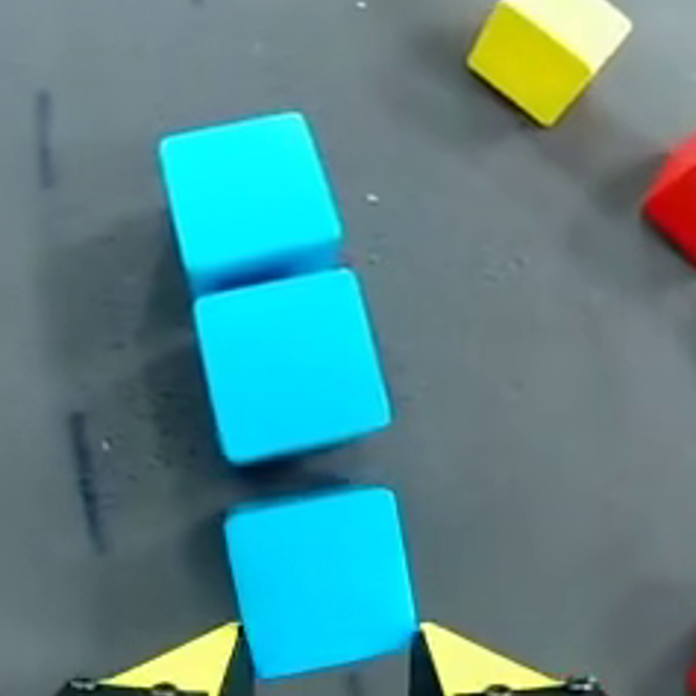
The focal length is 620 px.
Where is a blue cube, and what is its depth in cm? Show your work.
Pixel: (318, 562)
Opposite edges: (238, 596), (406, 566)
Apparent size = √((406 - 238)² + (596 - 566)²) = 171 px
Actual size ≈ 2.9 cm
Distance = focal length · actual size / apparent size = 620 · 2.9 / 171 = 10.5 cm
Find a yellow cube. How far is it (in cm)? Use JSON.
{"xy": [553, 30], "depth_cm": 12.8}
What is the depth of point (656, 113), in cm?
16.6
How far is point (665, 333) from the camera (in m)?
0.153
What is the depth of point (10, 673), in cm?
11.9
